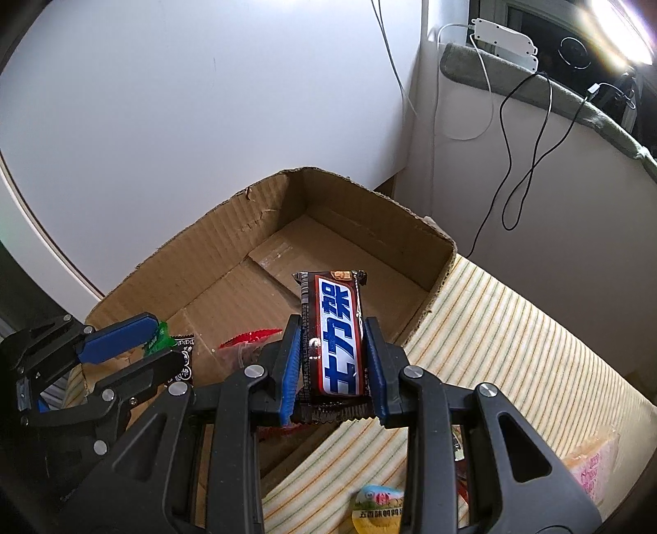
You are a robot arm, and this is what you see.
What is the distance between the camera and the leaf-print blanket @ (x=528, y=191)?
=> There isn't a leaf-print blanket in this view.
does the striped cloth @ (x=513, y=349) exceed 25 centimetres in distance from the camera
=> Nope
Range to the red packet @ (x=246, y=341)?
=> Roughly 16.3 centimetres
